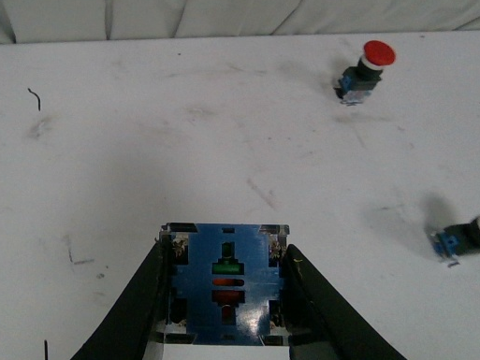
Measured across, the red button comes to 3.4 cm.
